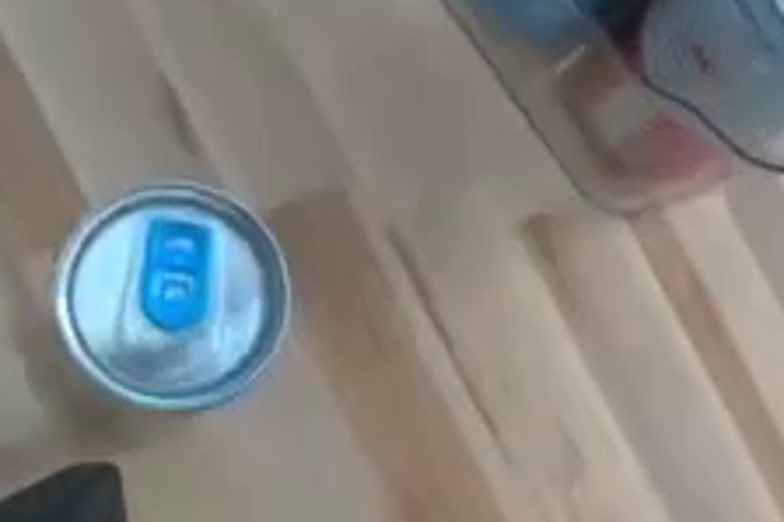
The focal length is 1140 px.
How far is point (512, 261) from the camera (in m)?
0.426
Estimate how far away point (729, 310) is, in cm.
45.0
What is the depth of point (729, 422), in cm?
44.2
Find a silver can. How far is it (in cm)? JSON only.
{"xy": [173, 292], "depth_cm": 25.4}
